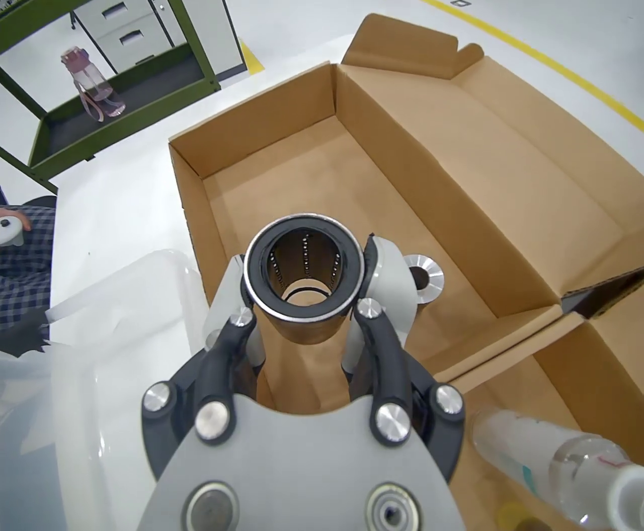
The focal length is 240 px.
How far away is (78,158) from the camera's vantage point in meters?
0.71

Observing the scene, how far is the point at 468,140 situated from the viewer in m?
0.23

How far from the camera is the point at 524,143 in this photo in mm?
270

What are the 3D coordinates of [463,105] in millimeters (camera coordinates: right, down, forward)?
(189, -186, 285)

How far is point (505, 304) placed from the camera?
0.587 feet

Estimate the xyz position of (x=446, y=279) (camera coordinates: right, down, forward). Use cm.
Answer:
(12.2, 2.3, 21.5)

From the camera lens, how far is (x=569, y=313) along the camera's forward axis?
0.437ft

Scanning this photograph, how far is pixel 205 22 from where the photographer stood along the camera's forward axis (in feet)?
4.29

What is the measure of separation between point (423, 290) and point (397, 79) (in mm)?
261

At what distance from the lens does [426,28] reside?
27.4 cm

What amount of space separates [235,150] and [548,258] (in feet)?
1.09

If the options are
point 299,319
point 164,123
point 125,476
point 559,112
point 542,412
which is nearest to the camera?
point 299,319

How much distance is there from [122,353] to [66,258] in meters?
0.19

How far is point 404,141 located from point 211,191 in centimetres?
23.6

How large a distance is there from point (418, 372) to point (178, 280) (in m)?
0.15

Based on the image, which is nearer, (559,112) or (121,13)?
(559,112)

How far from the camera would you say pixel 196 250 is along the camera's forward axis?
20.4cm

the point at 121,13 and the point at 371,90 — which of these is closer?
the point at 371,90

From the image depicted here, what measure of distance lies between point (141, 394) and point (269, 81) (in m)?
0.47

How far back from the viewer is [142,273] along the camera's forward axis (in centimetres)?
17.3

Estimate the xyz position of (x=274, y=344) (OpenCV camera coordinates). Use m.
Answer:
(-0.035, 0.083, 0.222)

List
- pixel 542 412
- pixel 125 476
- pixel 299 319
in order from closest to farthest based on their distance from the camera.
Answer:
pixel 299 319 < pixel 542 412 < pixel 125 476

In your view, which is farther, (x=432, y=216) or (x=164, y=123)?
(x=164, y=123)
